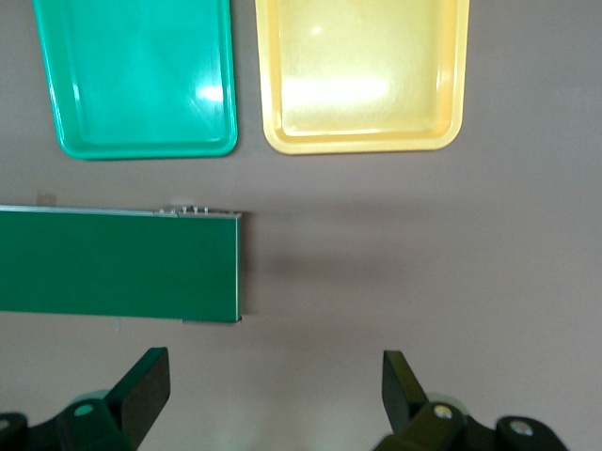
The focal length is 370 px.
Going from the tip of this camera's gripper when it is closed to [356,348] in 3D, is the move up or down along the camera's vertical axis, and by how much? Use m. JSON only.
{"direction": "down", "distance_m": 0.137}

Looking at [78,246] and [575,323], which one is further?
[575,323]

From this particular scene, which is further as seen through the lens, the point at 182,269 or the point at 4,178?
the point at 4,178

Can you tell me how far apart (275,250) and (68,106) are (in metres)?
0.355

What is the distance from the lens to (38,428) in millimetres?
106

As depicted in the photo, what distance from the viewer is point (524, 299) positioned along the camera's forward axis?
0.564m

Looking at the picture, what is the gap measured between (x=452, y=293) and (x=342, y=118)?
31.6cm

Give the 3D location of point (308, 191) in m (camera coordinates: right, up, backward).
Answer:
(0.007, 0.052, -0.533)

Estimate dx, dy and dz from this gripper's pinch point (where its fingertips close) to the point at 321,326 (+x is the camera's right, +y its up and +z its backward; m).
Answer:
(0.039, -0.100, -0.420)

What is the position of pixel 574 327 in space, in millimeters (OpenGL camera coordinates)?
(430, -160, -573)

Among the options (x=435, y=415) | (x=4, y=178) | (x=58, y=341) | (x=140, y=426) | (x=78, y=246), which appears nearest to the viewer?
(x=435, y=415)

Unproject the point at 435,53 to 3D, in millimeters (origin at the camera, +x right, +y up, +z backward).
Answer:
(177, 234, -486)

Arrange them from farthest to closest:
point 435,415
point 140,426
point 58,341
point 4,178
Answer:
point 58,341 > point 4,178 > point 140,426 > point 435,415

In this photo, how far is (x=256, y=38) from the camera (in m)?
0.487

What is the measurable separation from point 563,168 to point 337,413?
52.4 cm

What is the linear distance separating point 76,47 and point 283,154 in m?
0.319

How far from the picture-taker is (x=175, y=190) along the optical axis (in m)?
0.538

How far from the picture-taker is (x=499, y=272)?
21.85 inches

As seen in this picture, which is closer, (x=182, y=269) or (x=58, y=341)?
(x=182, y=269)

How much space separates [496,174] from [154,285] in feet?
1.663

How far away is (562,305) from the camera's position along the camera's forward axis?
56.5 centimetres

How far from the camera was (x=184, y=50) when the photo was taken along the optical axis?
1.617 feet

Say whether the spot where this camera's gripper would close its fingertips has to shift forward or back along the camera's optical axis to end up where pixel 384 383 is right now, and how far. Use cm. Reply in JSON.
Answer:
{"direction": "back", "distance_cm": 1.8}

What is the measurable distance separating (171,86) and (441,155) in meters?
0.392

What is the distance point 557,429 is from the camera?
61.8cm

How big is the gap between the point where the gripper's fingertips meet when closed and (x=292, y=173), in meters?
0.389

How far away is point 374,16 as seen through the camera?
1.565 feet
